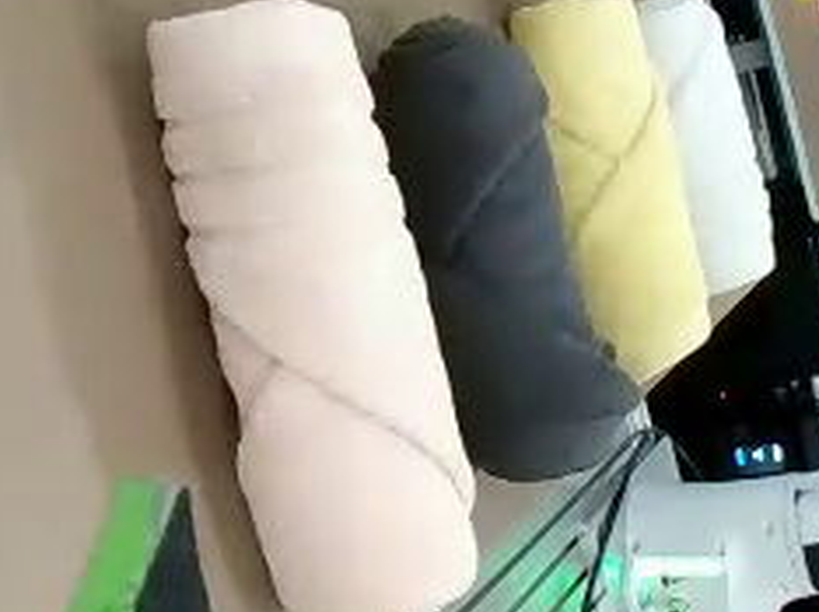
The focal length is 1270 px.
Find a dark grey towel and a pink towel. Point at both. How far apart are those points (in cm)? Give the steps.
Dark grey towel: at (540, 389), depth ≈ 54.0 cm
Pink towel: at (292, 208), depth ≈ 40.3 cm
Difference across the image ≈ 11.7 cm
Depth difference = 54.0 - 40.3 = 13.7 cm
Straight-line distance = √(difference across the image² + depth difference²) = √(11.7² + 13.7²) = 18.0 cm
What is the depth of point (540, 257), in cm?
55.2
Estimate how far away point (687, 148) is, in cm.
85.3
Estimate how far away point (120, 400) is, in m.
0.386
